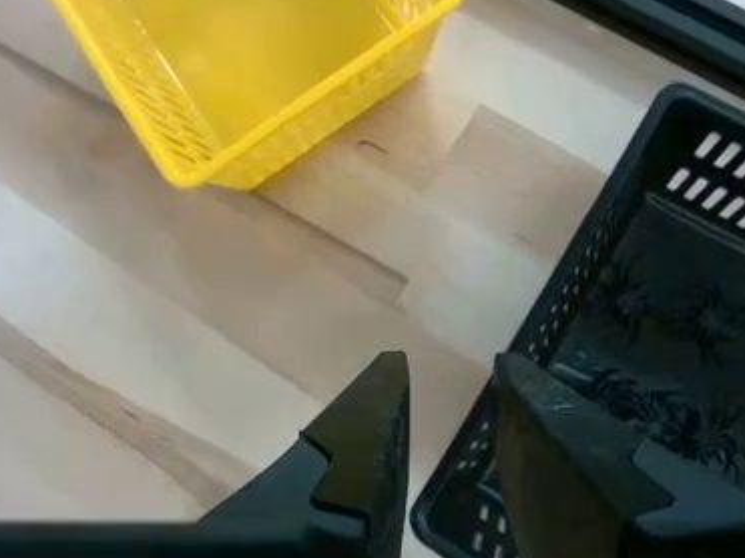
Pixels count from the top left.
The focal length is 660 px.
Suppose the image is cut in two down the middle and only the left piece is saved. Is the part of the black bin at pixel x=727, y=344 in the saved piece?
no

Facing the same way as the lens, would the black bin at pixel x=727, y=344 be off to your left or right?
right

